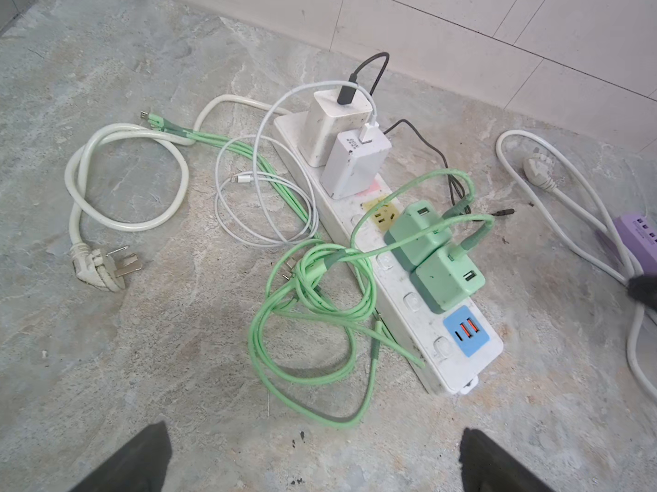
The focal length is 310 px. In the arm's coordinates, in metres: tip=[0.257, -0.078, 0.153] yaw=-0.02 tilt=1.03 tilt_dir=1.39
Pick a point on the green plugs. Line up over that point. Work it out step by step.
Green plugs: pixel (446, 278)
Spot straight below the gripper: (256, 452)
Error right in the picture: about 0.130 m
Error up in the picture: about 0.110 m
Picture right, in the arm's axes = (cos(yaw), sin(yaw)) = (cos(-0.02), sin(-0.02)) = (1.000, -0.020)
Picture up, in the arm's axes = (-sin(yaw), cos(yaw)) = (0.020, 1.000)
Move = error right * picture right + error up * picture up = 0.130 * (1.000, -0.020) + 0.110 * (0.020, 1.000) = (0.132, 0.107) m
Target = tip + move = (0.257, -0.078) + (0.132, 0.107) = (0.389, 0.029) m
Length of the move = sqrt(0.132^2 + 0.107^2) = 0.170 m
Lined up before the move (within 0.02 m)? 0.170 >= 0.02, so no
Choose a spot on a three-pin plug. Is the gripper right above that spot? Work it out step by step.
Three-pin plug: pixel (111, 266)
Spot straight below the gripper: (256, 452)
Error right in the picture: about -0.121 m
Error up in the picture: about 0.114 m
Picture right, in the arm's axes = (cos(yaw), sin(yaw)) = (cos(-0.02), sin(-0.02)) = (1.000, -0.020)
Picture up, in the arm's axes = (-sin(yaw), cos(yaw)) = (0.020, 1.000)
Move = error right * picture right + error up * picture up = -0.121 * (1.000, -0.020) + 0.114 * (0.020, 1.000) = (-0.119, 0.116) m
Target = tip + move = (0.257, -0.078) + (-0.119, 0.116) = (0.138, 0.038) m
Length of the move = sqrt((-0.119)^2 + 0.116^2) = 0.166 m
Lined up (within 0.02 m)? 0.166 >= 0.02, so no
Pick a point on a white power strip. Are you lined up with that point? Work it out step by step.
White power strip: pixel (442, 351)
Spot straight below the gripper: (256, 452)
Error right in the picture: about 0.142 m
Error up in the picture: about 0.066 m
Picture right, in the arm's axes = (cos(yaw), sin(yaw)) = (cos(-0.02), sin(-0.02)) = (1.000, -0.020)
Picture up, in the arm's axes = (-sin(yaw), cos(yaw)) = (0.020, 1.000)
Move = error right * picture right + error up * picture up = 0.142 * (1.000, -0.020) + 0.066 * (0.020, 1.000) = (0.143, 0.063) m
Target = tip + move = (0.257, -0.078) + (0.143, 0.063) = (0.400, -0.015) m
Length of the move = sqrt(0.143^2 + 0.063^2) = 0.156 m
Lined up (within 0.02 m)? 0.156 >= 0.02, so no
